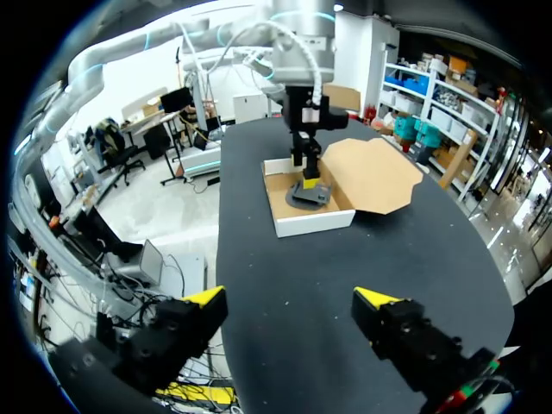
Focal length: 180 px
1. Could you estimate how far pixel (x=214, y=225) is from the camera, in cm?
132.5 cm, roughly.
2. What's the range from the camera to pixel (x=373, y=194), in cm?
The camera is 30.8 cm from pixel (x=373, y=194).
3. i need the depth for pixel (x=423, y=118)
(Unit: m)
I'd say 1.872 m.
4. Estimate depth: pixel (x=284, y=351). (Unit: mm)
That's 194 mm.
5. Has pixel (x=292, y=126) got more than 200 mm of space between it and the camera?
Yes.
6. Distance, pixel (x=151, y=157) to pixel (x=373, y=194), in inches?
It comes to 128.8 in.
